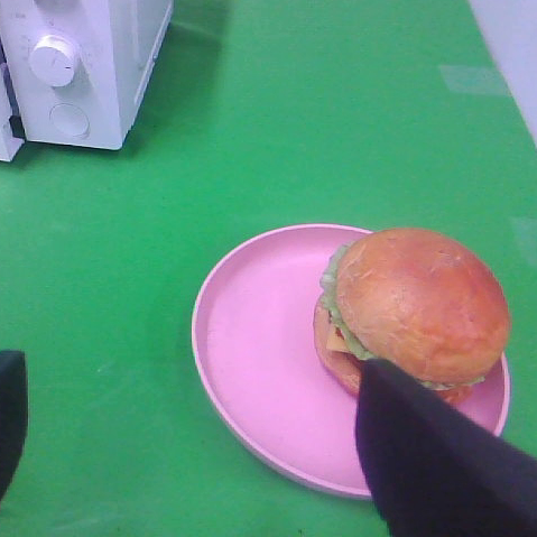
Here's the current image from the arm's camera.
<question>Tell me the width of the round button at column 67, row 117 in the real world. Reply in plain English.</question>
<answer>About 3.5 centimeters.</answer>
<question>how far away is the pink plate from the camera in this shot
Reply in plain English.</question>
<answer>That's 38.1 centimeters.</answer>
